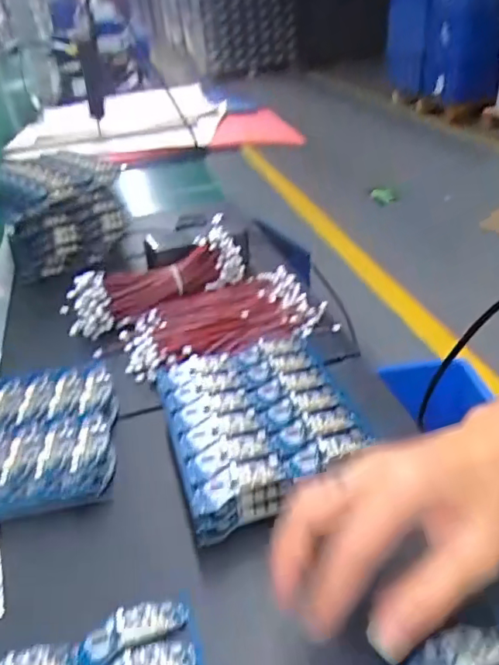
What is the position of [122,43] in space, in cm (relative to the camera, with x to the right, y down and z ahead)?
(-61.4, -139.0, 250.9)

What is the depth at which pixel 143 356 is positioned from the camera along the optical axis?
0.536 m

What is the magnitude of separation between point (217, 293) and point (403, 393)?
74.7 cm

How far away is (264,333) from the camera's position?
0.565 meters

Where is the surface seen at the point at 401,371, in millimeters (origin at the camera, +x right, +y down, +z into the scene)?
(362, 93, 1238)

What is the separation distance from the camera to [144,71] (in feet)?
6.914

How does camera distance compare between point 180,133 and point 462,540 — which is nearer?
point 462,540

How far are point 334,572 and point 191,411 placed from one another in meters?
0.199

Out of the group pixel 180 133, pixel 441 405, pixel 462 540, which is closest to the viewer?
pixel 462 540

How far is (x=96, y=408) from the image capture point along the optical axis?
0.453 meters

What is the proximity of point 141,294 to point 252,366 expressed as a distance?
0.204 m

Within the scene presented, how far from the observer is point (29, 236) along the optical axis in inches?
26.34

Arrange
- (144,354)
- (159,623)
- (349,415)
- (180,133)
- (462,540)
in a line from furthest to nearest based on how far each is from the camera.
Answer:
(180,133) > (144,354) > (349,415) > (159,623) > (462,540)

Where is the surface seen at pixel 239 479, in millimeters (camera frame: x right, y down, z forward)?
(-7, 101, 357)

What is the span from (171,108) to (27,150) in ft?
1.183

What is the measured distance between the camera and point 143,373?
20.23 inches

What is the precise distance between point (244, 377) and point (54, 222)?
384mm

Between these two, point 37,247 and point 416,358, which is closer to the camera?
point 37,247

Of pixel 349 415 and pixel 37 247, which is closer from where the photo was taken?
pixel 349 415

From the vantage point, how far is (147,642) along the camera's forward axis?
0.311 metres

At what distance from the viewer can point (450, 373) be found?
48.79 inches

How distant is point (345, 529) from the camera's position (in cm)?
25.4

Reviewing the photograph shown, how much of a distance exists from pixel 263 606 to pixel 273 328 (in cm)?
28.1
